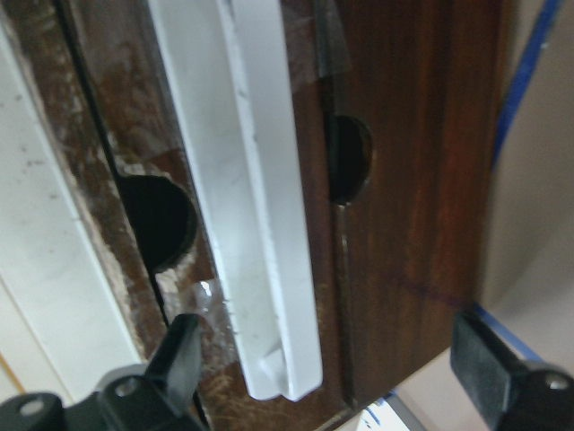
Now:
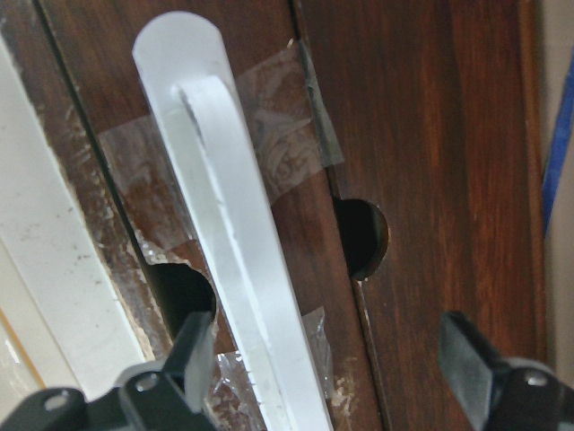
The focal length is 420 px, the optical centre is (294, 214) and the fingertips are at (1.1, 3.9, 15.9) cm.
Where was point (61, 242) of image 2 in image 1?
[5, 142]
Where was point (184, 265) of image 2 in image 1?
[163, 178]
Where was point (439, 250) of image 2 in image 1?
[412, 178]
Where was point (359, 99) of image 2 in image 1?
[365, 2]
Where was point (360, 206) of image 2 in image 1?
[347, 125]
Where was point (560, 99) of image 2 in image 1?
[528, 34]
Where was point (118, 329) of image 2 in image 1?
[78, 256]
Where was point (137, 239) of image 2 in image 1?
[110, 143]
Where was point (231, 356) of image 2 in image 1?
[210, 285]
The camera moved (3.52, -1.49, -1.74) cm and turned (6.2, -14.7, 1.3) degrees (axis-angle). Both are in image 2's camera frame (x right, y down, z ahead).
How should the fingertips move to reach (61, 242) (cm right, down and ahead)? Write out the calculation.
Match in image 1: (5, 142)
Lens distortion: small
Corrected for the turn = (5, 142) rotated by (-6.2, 14.7, -1.3) degrees = (144, 199)
Parallax in x = 144 - 61 = 83 px
Pixels from centre = 144 - 294 = -150 px
Depth = (focal length * move right - pixels from centre * move ahead) / parallax = (420 * 3.52 - (-150) * (-1.74)) / 83 = (1478.4 - 261) / 83 = 1217.4 / 83 = 14.7 cm
Right of the camera = (x - centre x) * depth / focal length = (61 - 294) * 14.7 / 420 = -8.2 cm
Down from the camera = (y - centre y) * depth / focal length = (242 - 214) * 14.7 / 420 = 1.0 cm
Offset = (right, down, depth) - fingertips = (-8.2, 1.0, 14.7) - (1.1, 3.9, 15.9) = (-9.3, -2.9, -1.2) cm
Is that point where the fingertips would close? no
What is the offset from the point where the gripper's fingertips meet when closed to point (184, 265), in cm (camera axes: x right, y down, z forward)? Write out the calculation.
Match in image 1: (163, 178)
Lens distortion: small
Corrected for the turn = (163, 178) rotated by (-6.2, 14.7, -1.3) degrees = (275, 226)
Parallax in x = 275 - 184 = 91 px
Pixels from centre = 275 - 294 = -19 px
Depth = (focal length * move right - pixels from centre * move ahead) / parallax = (420 * 3.52 - (-19) * (-1.74)) / 91 = (1478.4 - 33.06) / 91 = 1445.34 / 91 = 15.9 cm
Right of the camera = (x - centre x) * depth / focal length = (184 - 294) * 15.9 / 420 = -4.2 cm
Down from the camera = (y - centre y) * depth / focal length = (265 - 214) * 15.9 / 420 = 1.9 cm
Offset = (right, down, depth) - fingertips = (-4.2, 1.9, 15.9) - (1.1, 3.9, 15.9) = (-5.3, -2.0, 0.0) cm
Is that point where the fingertips would close? no
